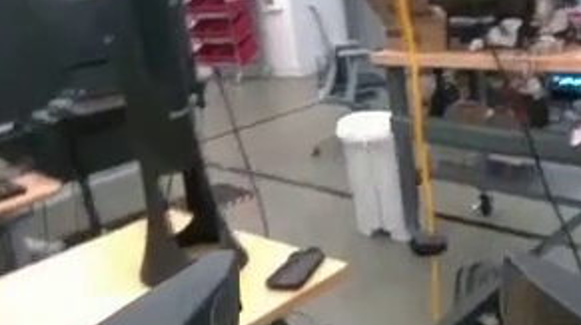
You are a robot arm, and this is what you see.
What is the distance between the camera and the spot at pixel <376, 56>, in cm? Approximately 289.3 centimetres.
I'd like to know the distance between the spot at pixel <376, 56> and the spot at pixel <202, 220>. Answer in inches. Approximately 63.9 inches.
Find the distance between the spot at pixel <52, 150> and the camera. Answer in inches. Approximately 111.7 inches.
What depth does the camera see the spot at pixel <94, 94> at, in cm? Approximately 295.4 centimetres.
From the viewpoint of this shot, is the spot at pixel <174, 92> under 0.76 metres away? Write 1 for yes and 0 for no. 0
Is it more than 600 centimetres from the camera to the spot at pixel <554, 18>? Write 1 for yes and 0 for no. 0
